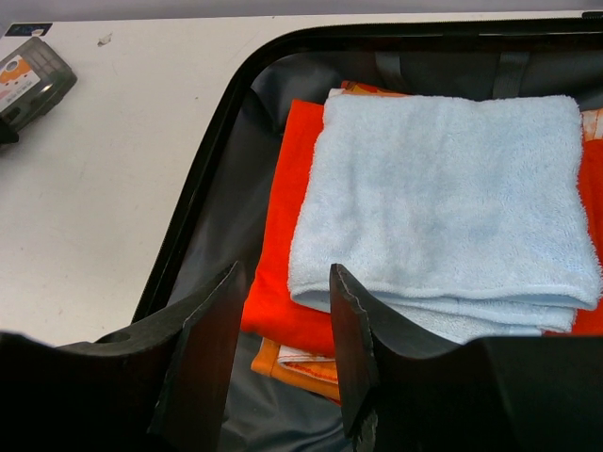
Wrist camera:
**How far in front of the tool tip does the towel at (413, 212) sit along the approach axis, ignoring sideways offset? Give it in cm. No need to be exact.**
8 centimetres

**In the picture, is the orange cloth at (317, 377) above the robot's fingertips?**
no

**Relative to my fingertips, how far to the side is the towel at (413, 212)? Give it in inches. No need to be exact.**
right 3 inches

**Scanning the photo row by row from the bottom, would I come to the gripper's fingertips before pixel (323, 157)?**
yes

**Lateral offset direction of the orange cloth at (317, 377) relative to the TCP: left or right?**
right

